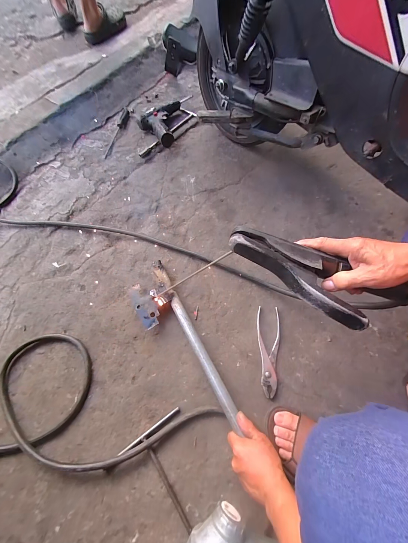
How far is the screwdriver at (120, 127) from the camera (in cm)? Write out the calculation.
Opposite edges: (127, 107), (105, 159)
True size parallel to the image plane ~ 20.6 cm
Size in the image = sqrt((127 - 105)**2 + (159 - 107)**2) = 56 px
Focal length ~ 230 px
Depth = focal length * true size / size in the image = 230 * 20.6 / 56 = 84.6 cm
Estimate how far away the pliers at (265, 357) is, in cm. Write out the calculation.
Opposite edges: (260, 306), (266, 398)
True size parallel to the image plane ~ 20.8 cm
Size in the image = sqrt((266 - 260)**2 + (398 - 306)**2) = 92 px
Depth = focal length * true size / size in the image = 230 * 20.8 / 92 = 52.0 cm
